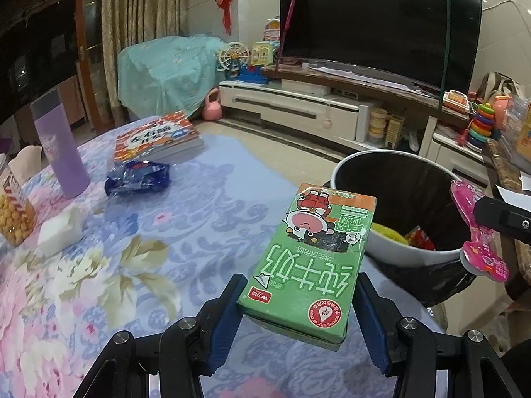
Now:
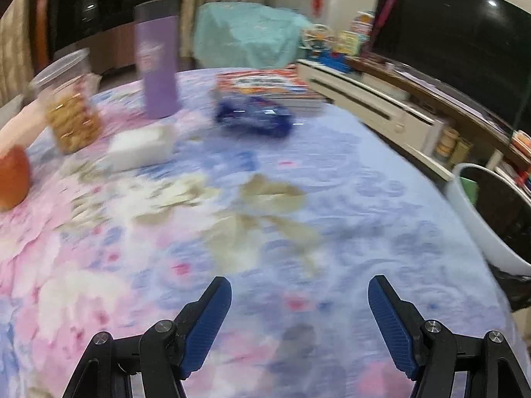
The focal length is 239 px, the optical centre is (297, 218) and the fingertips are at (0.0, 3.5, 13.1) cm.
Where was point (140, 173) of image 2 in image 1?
[63, 255]
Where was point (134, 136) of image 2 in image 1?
[53, 224]
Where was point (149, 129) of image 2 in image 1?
[63, 214]
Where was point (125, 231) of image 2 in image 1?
[57, 306]
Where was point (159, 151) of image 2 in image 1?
[71, 233]
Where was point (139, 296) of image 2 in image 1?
[72, 353]
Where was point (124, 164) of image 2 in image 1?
[52, 250]
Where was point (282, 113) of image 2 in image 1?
[155, 169]
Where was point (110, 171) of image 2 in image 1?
[44, 257]
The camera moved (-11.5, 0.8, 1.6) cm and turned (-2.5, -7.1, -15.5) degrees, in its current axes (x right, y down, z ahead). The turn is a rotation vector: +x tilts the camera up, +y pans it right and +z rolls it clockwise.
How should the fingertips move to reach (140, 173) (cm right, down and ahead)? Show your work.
Same point in image 1: (63, 255)
Lens distortion: too large to triangulate
Depth ~ 21.9 cm
Right of the camera ~ -17.2 cm
Down from the camera ~ -4.9 cm
From the fingertips = (right, down, depth) - fingertips = (-17.2, -4.9, 21.9) - (0.0, 3.5, 13.1) = (-17.2, -8.4, 8.8) cm
Between the fingers? no
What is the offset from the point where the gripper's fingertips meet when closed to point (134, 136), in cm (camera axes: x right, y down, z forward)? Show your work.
Same point in image 1: (53, 224)
Lens distortion: too large to triangulate
Depth ~ 22.5 cm
Right of the camera ~ -19.6 cm
Down from the camera ~ -9.9 cm
From the fingertips = (right, down, depth) - fingertips = (-19.6, -9.9, 22.5) - (0.0, 3.5, 13.1) = (-19.6, -13.4, 9.4) cm
Between the fingers? no
